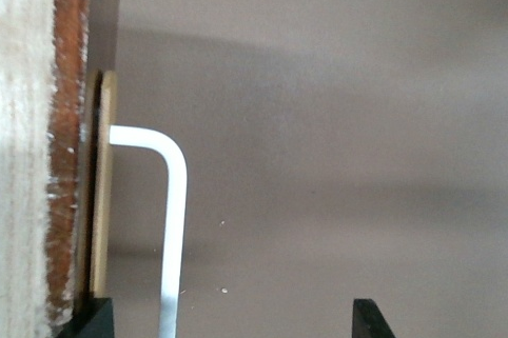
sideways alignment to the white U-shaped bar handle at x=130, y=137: Left: 3.6cm.
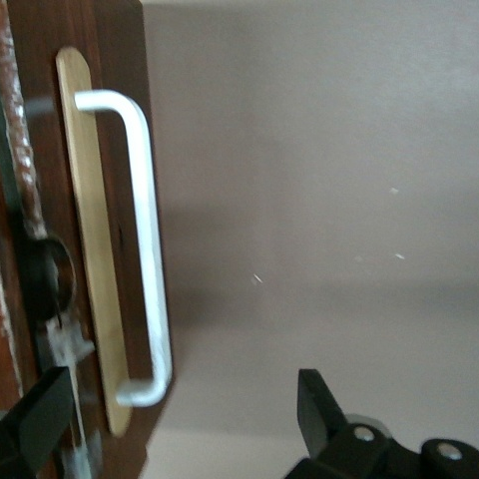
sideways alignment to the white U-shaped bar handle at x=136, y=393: Left: 3.0cm.
